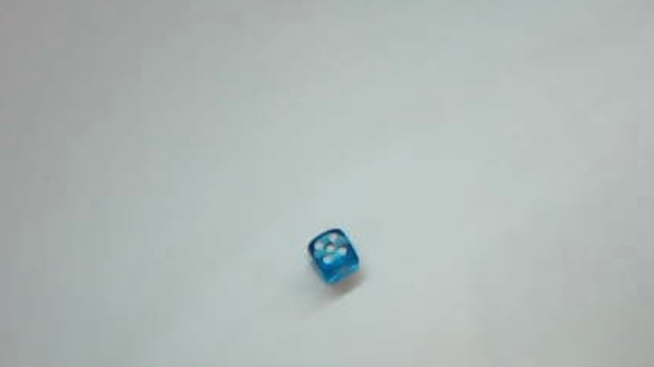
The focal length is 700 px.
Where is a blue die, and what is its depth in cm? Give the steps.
Pixel: (332, 251)
Endpoints: (322, 233), (344, 277)
Size in the image = √((344 − 322)² + (277 − 233)²) = 49 px
True size ≈ 1.4 cm
Depth = focal length × true size / size in the image = 700 × 1.4 / 49 = 20.0 cm
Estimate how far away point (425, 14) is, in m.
0.237
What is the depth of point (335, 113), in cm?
22.6
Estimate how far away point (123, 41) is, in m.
0.237
